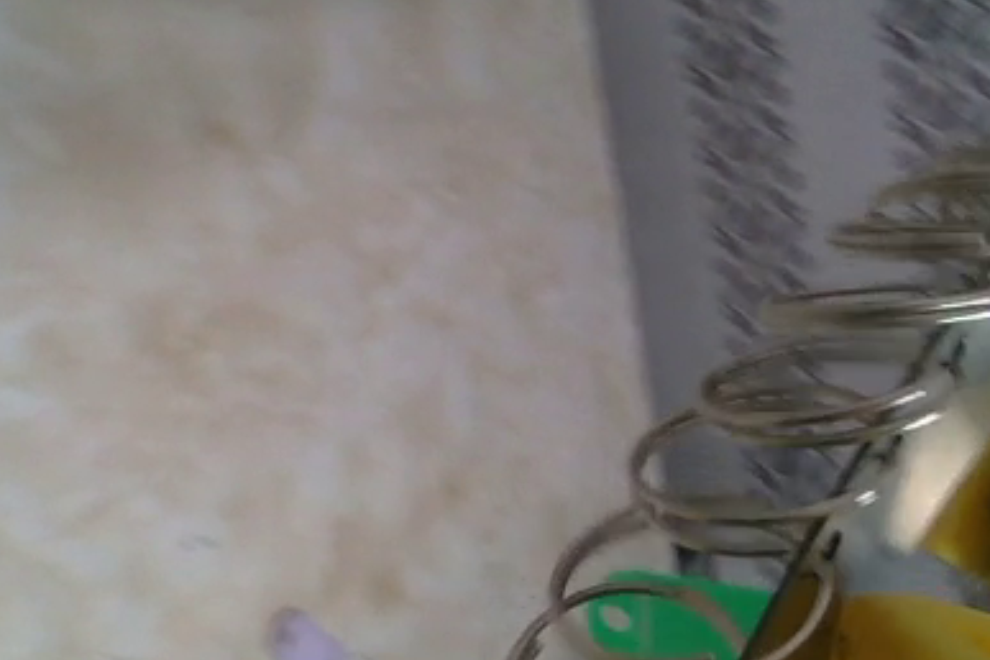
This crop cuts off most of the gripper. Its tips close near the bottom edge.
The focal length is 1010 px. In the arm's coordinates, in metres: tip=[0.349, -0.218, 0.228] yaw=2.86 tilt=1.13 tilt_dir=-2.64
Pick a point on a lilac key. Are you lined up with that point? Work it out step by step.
Lilac key: pixel (310, 658)
Going straight down, the gripper lands: left of the picture
Gap right in the picture ≈ 0.251 m
Gap up in the picture ≈ -0.044 m
Picture right, in the arm's axes = (cos(yaw), sin(yaw)) = (cos(2.86), sin(2.86)) = (-0.961, 0.278)
Picture up, in the arm's axes = (-sin(yaw), cos(yaw)) = (-0.278, -0.961)
Move = gap right × picture right + gap up × picture up = 0.251 × (-0.961, 0.278) + (-0.044) × (-0.278, -0.961) = (-0.229, 0.112) m
New position = tip + move = (0.349, -0.218) + (-0.229, 0.112) = (0.120, -0.106) m
Distance to move = √((-0.229)² + 0.112²) = 0.255 m
Lined up (within 0.02 m)? 0.255 ≥ 0.02, so no
